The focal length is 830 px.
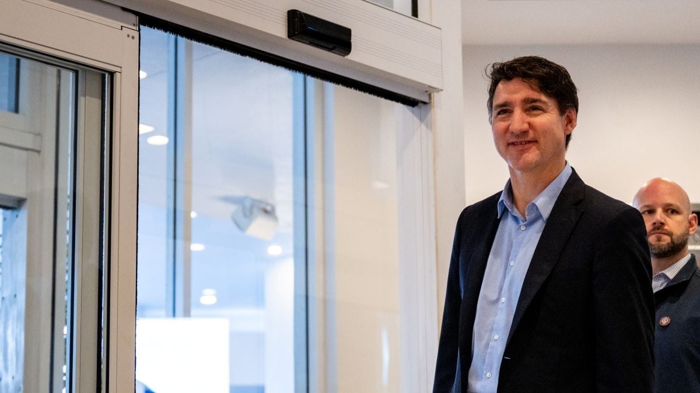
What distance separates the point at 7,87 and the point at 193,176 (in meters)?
1.42

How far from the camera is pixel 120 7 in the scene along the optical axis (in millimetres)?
2002

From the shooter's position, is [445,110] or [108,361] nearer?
[108,361]

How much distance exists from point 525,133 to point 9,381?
122 cm

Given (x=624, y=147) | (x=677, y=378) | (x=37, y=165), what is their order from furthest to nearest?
(x=624, y=147), (x=677, y=378), (x=37, y=165)

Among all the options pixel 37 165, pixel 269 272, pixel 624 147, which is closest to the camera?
pixel 37 165

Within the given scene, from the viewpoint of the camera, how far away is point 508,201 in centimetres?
191

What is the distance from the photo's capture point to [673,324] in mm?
2719

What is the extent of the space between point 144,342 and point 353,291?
83cm

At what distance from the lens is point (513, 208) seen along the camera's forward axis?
1.91m

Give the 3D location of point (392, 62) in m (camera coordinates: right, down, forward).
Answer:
(0.14, -0.43, 2.65)

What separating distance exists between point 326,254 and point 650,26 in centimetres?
246

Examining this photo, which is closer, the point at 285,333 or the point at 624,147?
the point at 285,333

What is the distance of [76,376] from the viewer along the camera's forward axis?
1845 millimetres

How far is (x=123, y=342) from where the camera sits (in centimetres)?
190

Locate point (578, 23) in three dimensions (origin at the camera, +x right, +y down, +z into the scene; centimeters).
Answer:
(120, -91, 434)

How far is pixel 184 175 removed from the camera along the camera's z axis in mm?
3123

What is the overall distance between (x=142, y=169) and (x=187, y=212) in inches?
10.2

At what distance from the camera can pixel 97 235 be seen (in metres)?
1.90

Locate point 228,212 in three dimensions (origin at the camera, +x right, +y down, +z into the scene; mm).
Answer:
(-475, 64, 3238)

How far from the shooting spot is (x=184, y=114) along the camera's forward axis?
3094mm

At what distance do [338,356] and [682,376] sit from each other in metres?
1.14
